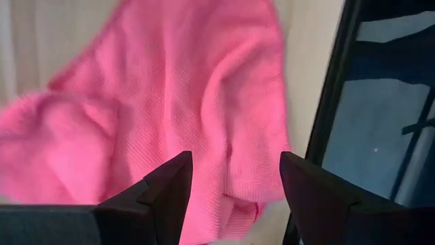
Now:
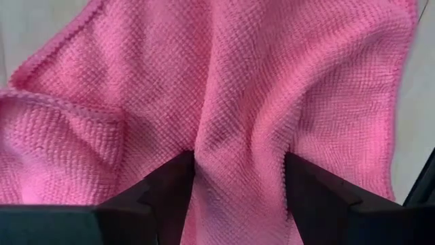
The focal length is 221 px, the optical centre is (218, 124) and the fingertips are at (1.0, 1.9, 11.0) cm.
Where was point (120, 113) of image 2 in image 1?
[114, 103]
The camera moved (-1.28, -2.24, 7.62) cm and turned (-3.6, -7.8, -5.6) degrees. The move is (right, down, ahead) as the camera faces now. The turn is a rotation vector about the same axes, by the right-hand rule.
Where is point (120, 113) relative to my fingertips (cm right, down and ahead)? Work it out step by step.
Same point in image 1: (114, 103)
Lens distortion: small, but the parallax is too slight for a reliable depth
Estimated depth ≈ 9.2 cm
Right of the camera = (x - centre x) * depth / focal length = (120 - 218) * 9.2 / 221 = -4.1 cm
Down from the camera = (y - centre y) * depth / focal length = (113 - 124) * 9.2 / 221 = -0.5 cm
Offset = (right, down, depth) - fingertips = (-4.1, -0.5, 9.2) - (1.0, 1.9, 11.0) = (-5.1, -2.4, -1.8) cm
Between the fingers? no
